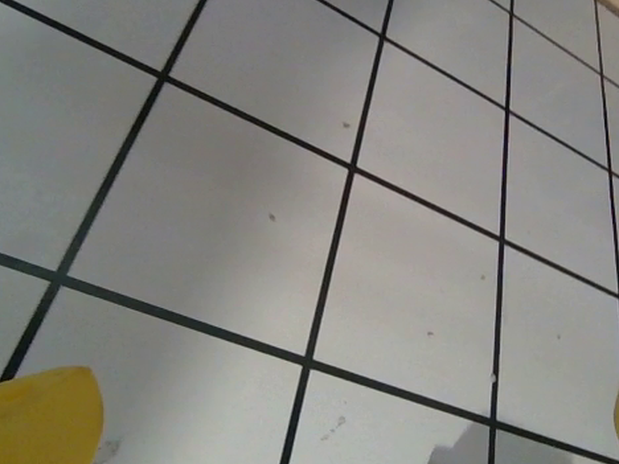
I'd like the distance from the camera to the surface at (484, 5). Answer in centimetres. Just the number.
37.0
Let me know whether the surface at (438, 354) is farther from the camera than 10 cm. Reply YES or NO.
YES
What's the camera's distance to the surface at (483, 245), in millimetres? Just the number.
285
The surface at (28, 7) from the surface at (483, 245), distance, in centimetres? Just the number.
24.5
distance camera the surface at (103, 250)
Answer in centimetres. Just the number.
20.2
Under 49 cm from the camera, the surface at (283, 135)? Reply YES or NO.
YES
